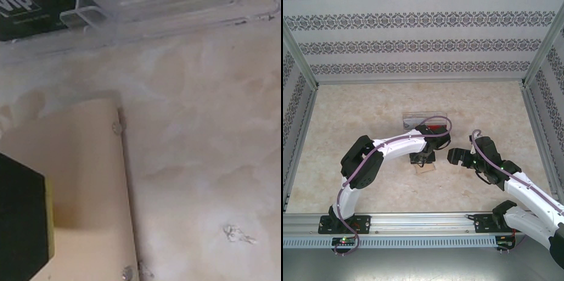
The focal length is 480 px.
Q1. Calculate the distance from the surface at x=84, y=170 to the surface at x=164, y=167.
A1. Roughly 4.0 cm in a straight line.

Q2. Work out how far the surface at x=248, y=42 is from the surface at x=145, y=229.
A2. approx 10.2 cm

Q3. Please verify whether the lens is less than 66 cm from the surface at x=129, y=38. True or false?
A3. True.

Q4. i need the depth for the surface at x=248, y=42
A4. About 22.0 cm.

